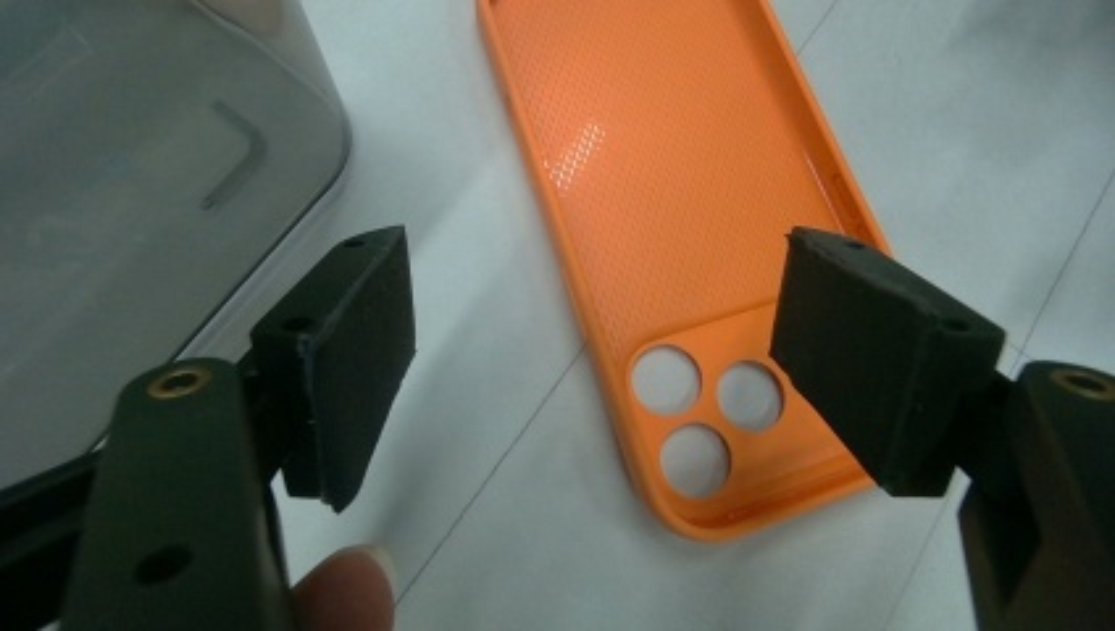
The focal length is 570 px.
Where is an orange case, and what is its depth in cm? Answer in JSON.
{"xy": [679, 143], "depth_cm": 14.9}
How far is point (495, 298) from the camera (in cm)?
13.7
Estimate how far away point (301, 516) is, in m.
0.122
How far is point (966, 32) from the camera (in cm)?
17.0
